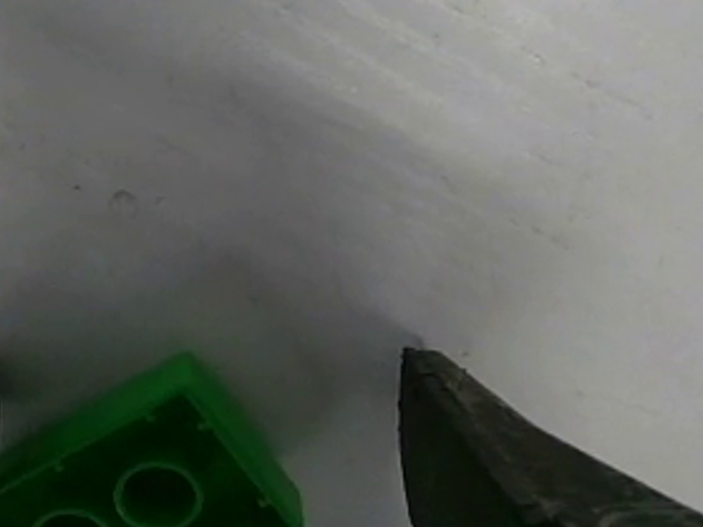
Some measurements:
Input: Which is nearer to us in this shot, the spot at pixel x=313, y=515 or the spot at pixel x=124, y=412?
A. the spot at pixel x=313, y=515
B. the spot at pixel x=124, y=412
Output: B. the spot at pixel x=124, y=412
Input: Estimate the true distance between the spot at pixel x=86, y=165 and the spot at pixel x=102, y=344. Use inches.
Output: 1.1 inches.
Input: From the camera, how far is the spot at pixel x=102, y=344?
A. 5.6 inches
B. 9.3 inches
Output: A. 5.6 inches
Input: Can you tell how far the spot at pixel x=671, y=334 is from the camera?
A. 26.2 inches
B. 12.6 inches
C. 6.0 inches
D. 2.9 inches
Output: C. 6.0 inches
Input: Distance of the spot at pixel x=595, y=51 from the lens?
A. 5.2 inches
B. 22.8 inches
C. 2.5 inches
D. 10.9 inches
Output: A. 5.2 inches
Input: please estimate depth for the spot at pixel x=86, y=165
A. 8.0 inches
B. 5.2 inches
C. 12.5 inches
Output: B. 5.2 inches
Input: How long would a straight line from the spot at pixel x=124, y=412 to the spot at pixel x=16, y=341 be (inches)?
Output: 0.8 inches.
Input: how far away is the spot at pixel x=16, y=341 from the camera in this shot
A. 3.3 inches
B. 2.0 inches
C. 1.2 inches
D. 5.6 inches
Output: D. 5.6 inches
